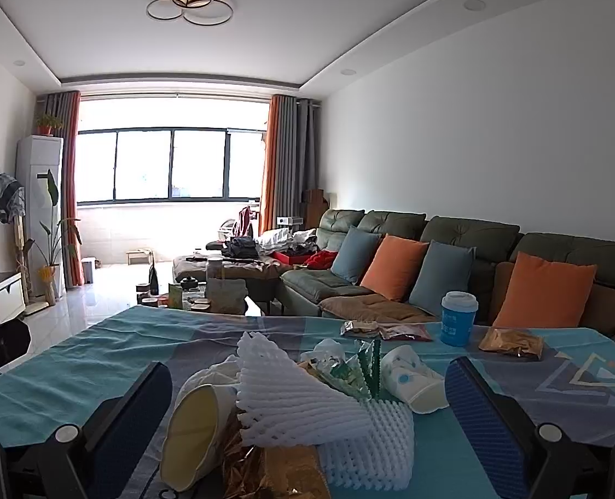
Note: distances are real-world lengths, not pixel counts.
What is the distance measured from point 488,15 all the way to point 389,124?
1368mm

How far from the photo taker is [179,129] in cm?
486.6

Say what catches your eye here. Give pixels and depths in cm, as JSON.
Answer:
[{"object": "white lid", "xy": [459, 300], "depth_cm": 47.7}, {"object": "crinkled gold foil wrapper", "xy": [274, 480], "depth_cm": 17.9}]

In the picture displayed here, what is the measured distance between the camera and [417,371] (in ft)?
1.10

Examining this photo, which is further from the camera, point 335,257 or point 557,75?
point 335,257

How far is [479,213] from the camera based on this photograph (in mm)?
1888

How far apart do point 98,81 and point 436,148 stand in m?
3.41

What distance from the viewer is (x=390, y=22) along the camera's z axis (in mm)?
2044

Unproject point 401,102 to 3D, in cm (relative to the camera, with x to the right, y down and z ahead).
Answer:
(79.9, -127.3, 261.4)

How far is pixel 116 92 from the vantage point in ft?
10.57

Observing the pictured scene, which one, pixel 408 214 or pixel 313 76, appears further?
pixel 313 76

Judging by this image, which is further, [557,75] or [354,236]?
[354,236]

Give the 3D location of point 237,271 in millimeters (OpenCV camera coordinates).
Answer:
(-532, 169, 2523)

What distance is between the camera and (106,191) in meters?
4.49

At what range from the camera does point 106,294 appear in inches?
121.60

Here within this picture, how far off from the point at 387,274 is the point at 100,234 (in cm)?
442.9

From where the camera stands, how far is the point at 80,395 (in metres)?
0.28

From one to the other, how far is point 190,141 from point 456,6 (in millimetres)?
4364
